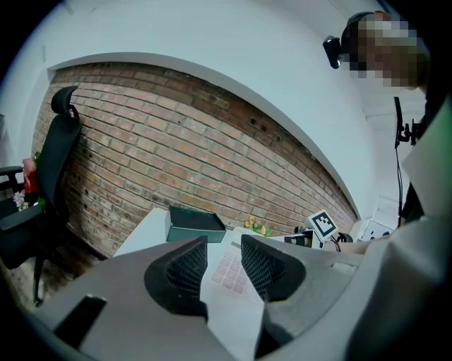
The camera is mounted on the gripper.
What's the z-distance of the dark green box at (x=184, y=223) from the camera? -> 38.0 centimeters.
